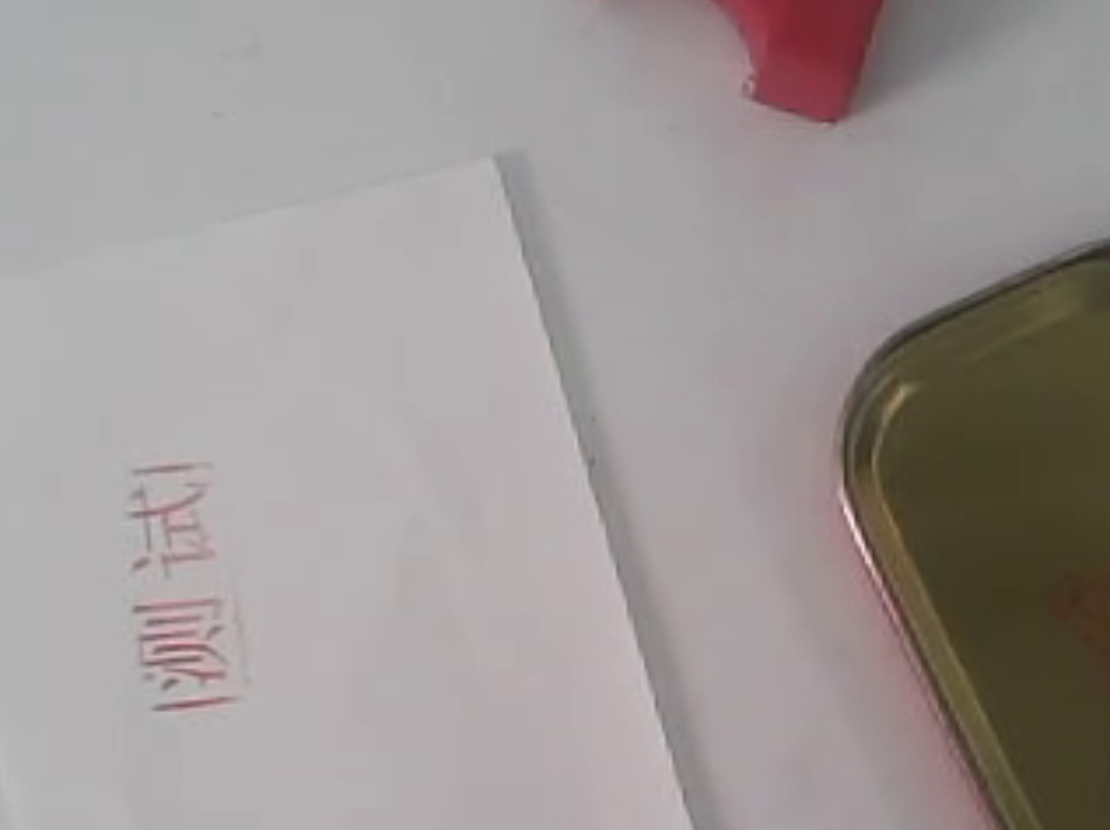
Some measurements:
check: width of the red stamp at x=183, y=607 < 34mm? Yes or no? Yes.
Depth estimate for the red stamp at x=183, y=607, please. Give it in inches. 11
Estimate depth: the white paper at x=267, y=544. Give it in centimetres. 29
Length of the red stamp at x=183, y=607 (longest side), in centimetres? 4
